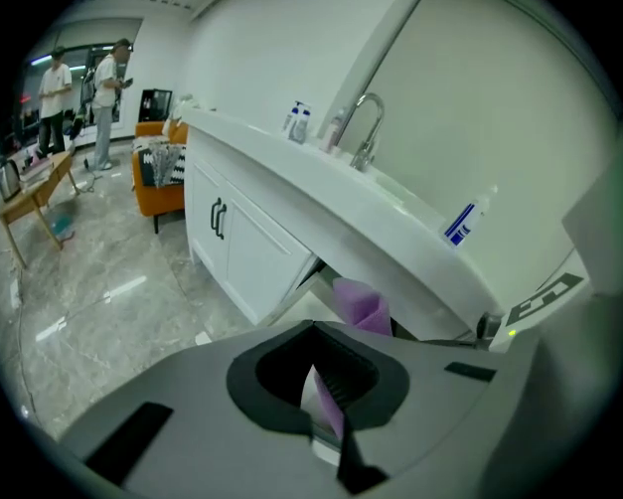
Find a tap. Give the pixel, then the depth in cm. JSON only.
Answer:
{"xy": [364, 153], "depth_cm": 46.7}

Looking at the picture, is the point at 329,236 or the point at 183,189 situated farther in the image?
the point at 183,189

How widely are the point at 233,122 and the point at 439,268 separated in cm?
37.7

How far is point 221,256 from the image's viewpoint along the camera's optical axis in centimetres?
49.0

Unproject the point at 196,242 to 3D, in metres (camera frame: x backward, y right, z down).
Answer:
(-0.601, -0.539, -0.034)

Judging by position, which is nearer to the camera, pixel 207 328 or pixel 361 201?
pixel 361 201

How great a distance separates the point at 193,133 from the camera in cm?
34.4

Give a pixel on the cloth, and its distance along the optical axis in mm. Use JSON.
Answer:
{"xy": [363, 302], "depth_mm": 143}

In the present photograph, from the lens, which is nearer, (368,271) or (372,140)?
(368,271)

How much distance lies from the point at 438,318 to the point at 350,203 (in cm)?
21.3

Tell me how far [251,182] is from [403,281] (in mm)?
321

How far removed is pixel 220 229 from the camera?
415 mm

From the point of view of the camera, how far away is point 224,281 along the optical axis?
563mm

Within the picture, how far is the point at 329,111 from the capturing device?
0.533 meters

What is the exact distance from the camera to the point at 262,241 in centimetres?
32.5

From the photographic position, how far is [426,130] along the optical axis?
0.477 metres

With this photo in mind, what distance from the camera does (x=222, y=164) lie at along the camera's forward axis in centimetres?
31.2

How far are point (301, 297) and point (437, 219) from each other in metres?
0.557

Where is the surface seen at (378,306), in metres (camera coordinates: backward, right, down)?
(-0.143, 0.069, 0.059)
